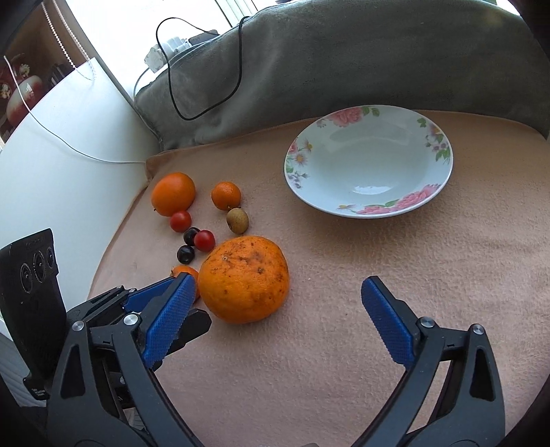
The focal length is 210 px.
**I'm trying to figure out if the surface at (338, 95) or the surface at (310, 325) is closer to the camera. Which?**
the surface at (310, 325)

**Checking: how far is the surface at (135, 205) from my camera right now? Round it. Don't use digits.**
seventeen inches

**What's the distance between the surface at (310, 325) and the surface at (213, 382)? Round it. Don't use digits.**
four inches

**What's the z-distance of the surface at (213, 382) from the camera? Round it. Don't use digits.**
five inches

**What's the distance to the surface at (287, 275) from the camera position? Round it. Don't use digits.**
six inches

